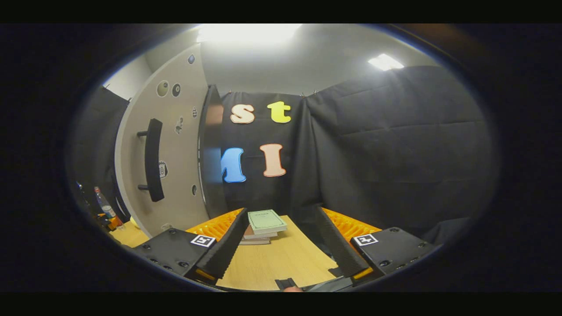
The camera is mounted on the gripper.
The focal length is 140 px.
Along the viewing direction, how far away is the spot at pixel <303, 148> in cm?
Answer: It's 99.6 centimeters away.
Along the viewing direction, how far away is the spot at pixel <308, 167> in cm?
Answer: It's 99.3 centimeters away.
Along the viewing direction, how far away is the spot at pixel <292, 166> in cm?
Answer: It's 101.9 centimeters away.
Along the viewing direction, how far away is the spot at pixel <297, 144> in cm?
Answer: It's 100.9 centimeters away.
